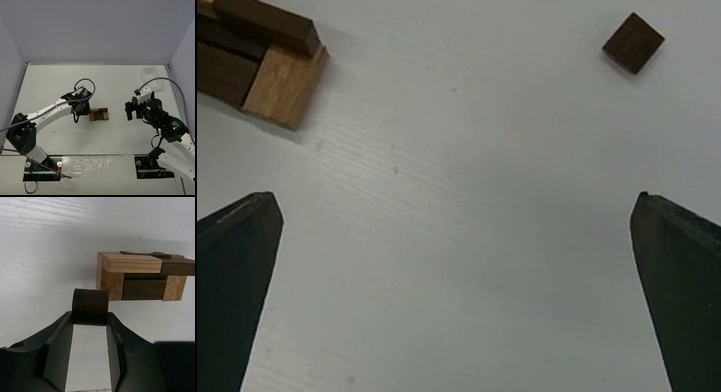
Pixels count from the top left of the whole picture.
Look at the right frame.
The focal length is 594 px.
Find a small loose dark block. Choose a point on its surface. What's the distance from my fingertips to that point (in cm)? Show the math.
Where the fingertips would meet: pixel (451, 206), depth ~ 14.9 cm
Small loose dark block: pixel (634, 43), depth ~ 40.2 cm
Forward = object depth - fingertip depth = 40.2 - 14.9 = 25.3 cm
Right of the fingertips ~ 12.5 cm
Down from the fingertips ~ -7.5 cm
Distance = sqrt(forward**2 + right**2 + down**2) = sqrt(25.3**2 + 12.5**2 + (-7.5)**2) = 29.2 cm
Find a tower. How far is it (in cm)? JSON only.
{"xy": [217, 43], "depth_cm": 37.1}
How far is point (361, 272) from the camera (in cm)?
37.0
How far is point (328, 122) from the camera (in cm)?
39.3
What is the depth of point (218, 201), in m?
0.376
